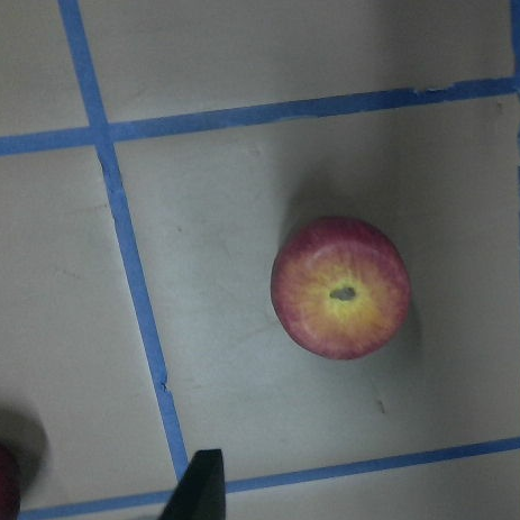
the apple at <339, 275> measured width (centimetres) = 6.9
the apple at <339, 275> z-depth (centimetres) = 25.5
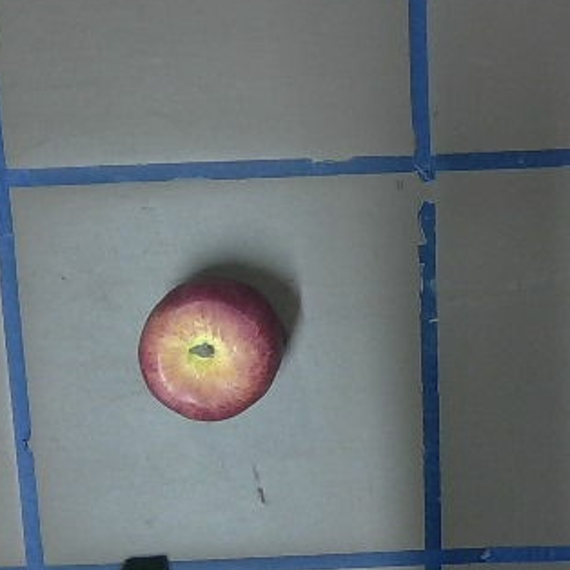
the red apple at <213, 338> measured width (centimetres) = 7.5
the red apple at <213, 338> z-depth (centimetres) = 42.6
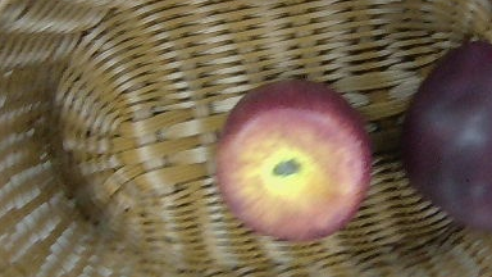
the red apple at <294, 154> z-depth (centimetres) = 25.3
